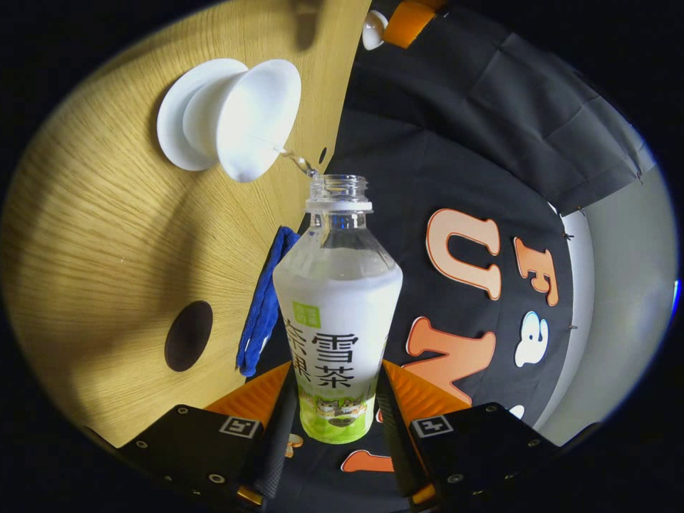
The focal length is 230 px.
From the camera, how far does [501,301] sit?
54.8cm

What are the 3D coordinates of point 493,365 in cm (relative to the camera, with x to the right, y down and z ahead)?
(45.5, 36.2, 49.2)

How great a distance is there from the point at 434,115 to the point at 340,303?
0.767 m

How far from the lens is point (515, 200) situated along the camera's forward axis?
550 millimetres

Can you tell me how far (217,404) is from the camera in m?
0.071

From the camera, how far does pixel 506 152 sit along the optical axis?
1.762ft

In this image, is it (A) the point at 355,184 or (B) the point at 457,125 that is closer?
(A) the point at 355,184

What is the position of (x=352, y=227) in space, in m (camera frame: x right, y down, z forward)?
(0.004, -0.013, 0.087)

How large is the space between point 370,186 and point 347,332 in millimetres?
567

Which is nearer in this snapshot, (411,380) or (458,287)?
(411,380)

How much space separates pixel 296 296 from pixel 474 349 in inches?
24.90

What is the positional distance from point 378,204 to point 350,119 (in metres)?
0.325

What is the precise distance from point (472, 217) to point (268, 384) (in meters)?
0.664

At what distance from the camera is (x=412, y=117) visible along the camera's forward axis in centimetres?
55.8

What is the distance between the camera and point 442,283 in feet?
1.803

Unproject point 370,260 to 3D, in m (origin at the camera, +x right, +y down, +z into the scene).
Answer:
(0.010, 0.002, 0.082)

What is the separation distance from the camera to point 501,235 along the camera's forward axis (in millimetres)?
569

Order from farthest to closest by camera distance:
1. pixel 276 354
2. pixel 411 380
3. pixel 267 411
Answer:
1. pixel 276 354
2. pixel 411 380
3. pixel 267 411

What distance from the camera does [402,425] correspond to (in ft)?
0.209

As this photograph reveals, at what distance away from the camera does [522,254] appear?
56.7 centimetres

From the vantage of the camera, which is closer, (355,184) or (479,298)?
(355,184)

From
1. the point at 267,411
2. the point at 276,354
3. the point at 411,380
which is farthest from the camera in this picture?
the point at 276,354

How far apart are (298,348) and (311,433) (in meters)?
0.092
